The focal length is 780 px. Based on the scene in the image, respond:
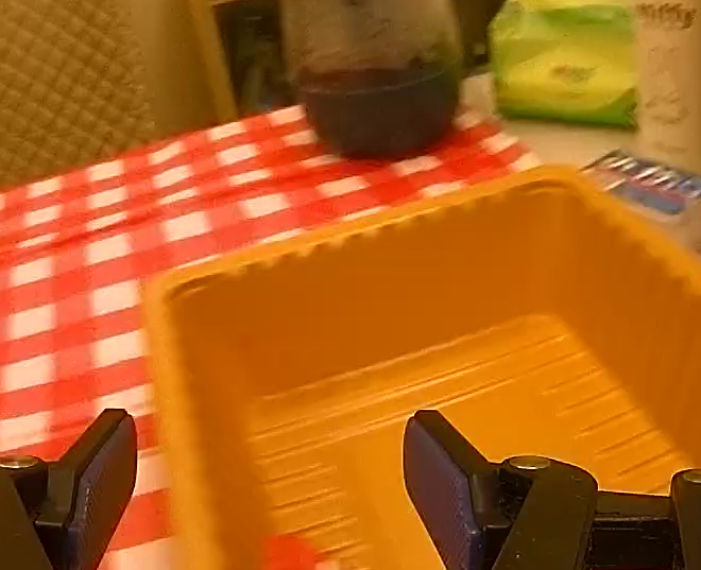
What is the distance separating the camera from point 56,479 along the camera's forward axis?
0.10 meters

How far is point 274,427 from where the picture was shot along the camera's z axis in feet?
1.15

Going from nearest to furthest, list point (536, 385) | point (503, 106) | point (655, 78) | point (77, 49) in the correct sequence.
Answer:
point (536, 385) < point (655, 78) < point (503, 106) < point (77, 49)

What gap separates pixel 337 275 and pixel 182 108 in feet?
3.76

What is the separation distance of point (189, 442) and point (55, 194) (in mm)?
434

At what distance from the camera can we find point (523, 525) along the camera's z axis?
0.276ft

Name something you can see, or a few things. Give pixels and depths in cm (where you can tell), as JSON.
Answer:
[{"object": "orange plastic bin", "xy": [569, 246], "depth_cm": 36.7}, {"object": "dark glass jar", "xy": [372, 41]}]

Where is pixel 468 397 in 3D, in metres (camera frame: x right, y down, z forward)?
(0.053, 0.050, 0.349)

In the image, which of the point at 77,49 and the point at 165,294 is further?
the point at 77,49

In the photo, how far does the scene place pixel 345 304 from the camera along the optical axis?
364 mm

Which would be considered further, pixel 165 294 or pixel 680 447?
pixel 165 294

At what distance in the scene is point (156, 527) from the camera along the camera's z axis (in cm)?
31.0

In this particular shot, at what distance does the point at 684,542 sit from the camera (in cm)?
7.7

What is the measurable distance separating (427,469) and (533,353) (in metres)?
0.26

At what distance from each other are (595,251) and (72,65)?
100.6 centimetres

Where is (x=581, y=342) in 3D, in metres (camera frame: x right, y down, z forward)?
(0.108, 0.027, 0.361)

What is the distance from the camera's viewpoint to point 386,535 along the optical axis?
0.29 m

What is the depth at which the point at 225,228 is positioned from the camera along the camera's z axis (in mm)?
514
